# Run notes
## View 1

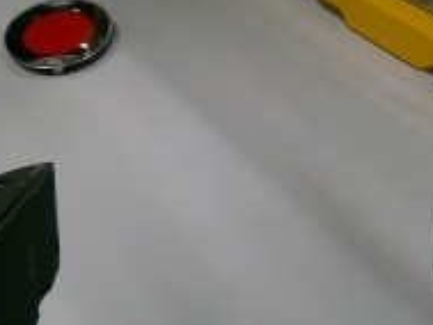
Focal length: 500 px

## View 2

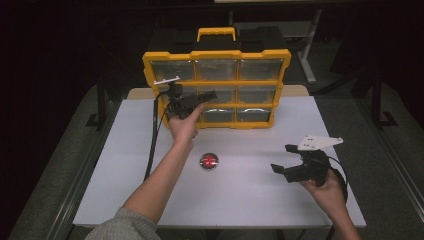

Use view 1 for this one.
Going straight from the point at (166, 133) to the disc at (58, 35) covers 9.6 cm.
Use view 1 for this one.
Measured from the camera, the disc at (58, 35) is 28.3 cm away.
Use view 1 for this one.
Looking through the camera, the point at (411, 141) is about 24.2 cm away.
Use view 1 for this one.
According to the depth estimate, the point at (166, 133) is 24.7 cm from the camera.
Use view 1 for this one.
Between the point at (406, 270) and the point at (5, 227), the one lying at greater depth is the point at (406, 270).
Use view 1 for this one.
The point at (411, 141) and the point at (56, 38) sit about 20.0 cm from each other.
